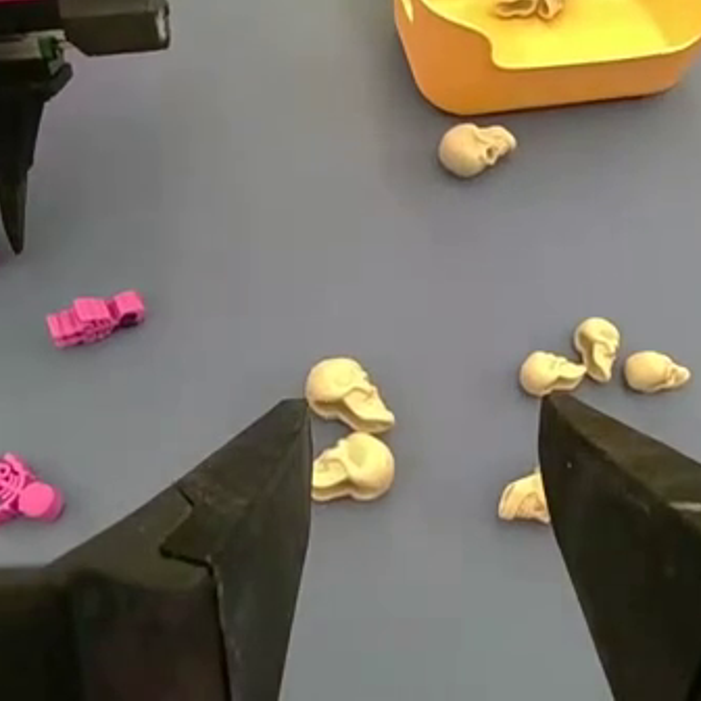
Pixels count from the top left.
Please provide the camera-relative position of the pink skeleton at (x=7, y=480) as an (x, y, z) triple in millimeters, using the convention x right, y down, z forward.

[-117, 53, 225]

